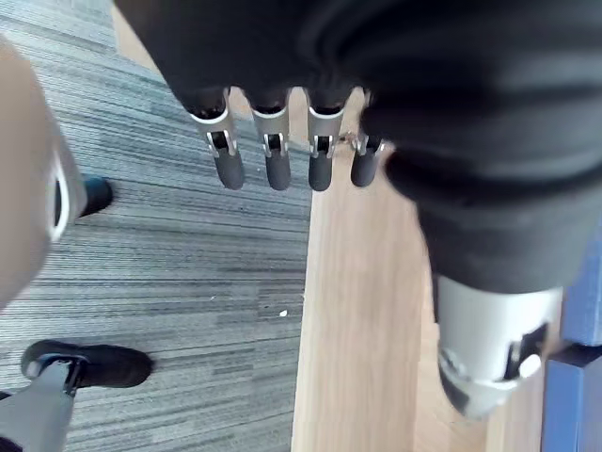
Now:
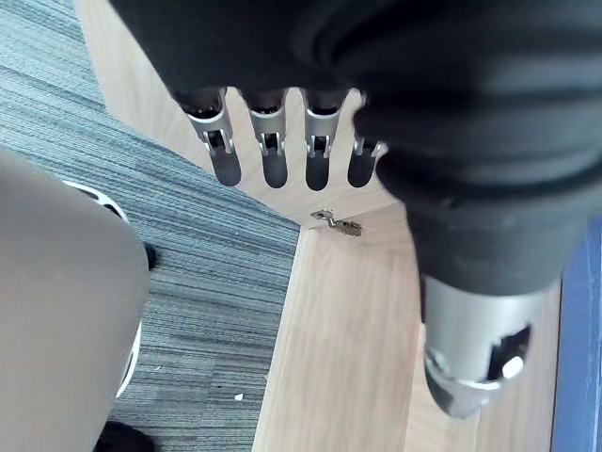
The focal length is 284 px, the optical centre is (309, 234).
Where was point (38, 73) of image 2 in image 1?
[29, 17]
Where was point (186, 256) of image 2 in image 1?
[216, 196]
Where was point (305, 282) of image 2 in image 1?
[329, 209]
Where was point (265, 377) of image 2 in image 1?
[303, 296]
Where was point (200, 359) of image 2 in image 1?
[247, 286]
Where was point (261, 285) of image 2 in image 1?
[288, 218]
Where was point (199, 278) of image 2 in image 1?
[232, 215]
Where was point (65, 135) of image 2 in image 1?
[74, 83]
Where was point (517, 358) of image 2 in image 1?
on the gripper
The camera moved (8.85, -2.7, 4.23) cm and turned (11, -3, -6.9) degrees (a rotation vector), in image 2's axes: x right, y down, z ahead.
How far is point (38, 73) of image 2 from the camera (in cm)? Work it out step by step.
Same point in image 1: (29, 17)
Lens distortion: too large to triangulate
Estimated depth: about 49.8 cm
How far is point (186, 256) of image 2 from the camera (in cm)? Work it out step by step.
Same point in image 1: (216, 196)
Lens distortion: small
Without the rotation = (216, 196) rotated by (-11, 3, 6.9) degrees = (235, 241)
Parallax in x = 235 - 186 = 49 px
Pixels from centre = 235 - 309 = -74 px
Depth = (focal length * move right - pixels from centre * move ahead) / parallax = (284 * 8.85 - (-74) * 4.23) / 49 = (2513.4 - (-313.02)) / 49 = 2826.42 / 49 = 57.7 cm
